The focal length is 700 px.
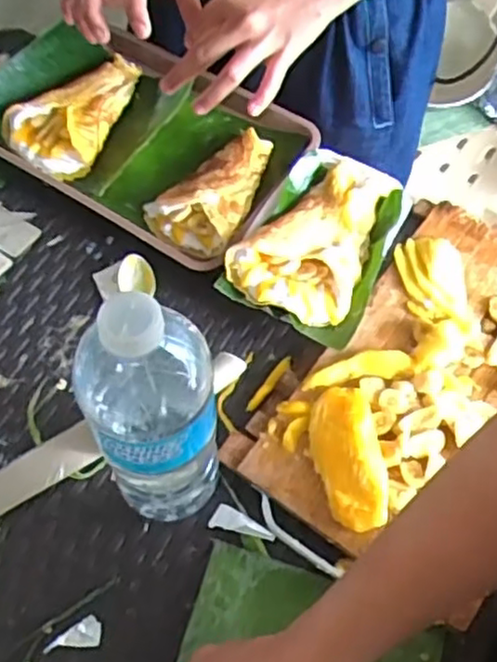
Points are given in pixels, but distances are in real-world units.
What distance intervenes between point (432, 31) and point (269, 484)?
0.457m

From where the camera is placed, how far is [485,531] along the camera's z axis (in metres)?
0.353

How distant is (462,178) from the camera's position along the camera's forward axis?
110.5cm

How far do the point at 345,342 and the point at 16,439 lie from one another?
0.911ft

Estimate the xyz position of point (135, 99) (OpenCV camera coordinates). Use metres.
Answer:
(-0.112, -0.229, 0.695)

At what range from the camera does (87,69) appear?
716 mm

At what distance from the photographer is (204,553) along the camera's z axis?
52.9cm

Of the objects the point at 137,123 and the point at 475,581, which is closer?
the point at 475,581

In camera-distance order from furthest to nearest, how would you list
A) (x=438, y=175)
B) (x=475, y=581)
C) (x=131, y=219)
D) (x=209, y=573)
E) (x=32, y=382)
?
1. (x=438, y=175)
2. (x=131, y=219)
3. (x=32, y=382)
4. (x=209, y=573)
5. (x=475, y=581)

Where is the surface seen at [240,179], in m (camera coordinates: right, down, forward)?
(-0.008, -0.139, 0.644)

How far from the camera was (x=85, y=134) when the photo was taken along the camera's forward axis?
2.181 feet

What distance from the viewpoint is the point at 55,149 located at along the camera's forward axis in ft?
2.161

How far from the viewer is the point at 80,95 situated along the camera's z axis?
2.205 ft

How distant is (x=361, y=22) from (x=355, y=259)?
8.38 inches

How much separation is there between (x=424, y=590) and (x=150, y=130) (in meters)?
0.491

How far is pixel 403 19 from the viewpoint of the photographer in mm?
625

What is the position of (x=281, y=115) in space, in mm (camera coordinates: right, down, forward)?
(31, -205, 667)

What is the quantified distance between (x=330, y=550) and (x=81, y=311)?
29.2 centimetres

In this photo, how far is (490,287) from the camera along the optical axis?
2.042 ft

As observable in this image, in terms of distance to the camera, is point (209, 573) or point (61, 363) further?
point (61, 363)

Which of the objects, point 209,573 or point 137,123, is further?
point 137,123

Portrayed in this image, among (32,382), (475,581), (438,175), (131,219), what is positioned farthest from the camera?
(438,175)

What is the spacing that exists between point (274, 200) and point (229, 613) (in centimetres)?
35.3
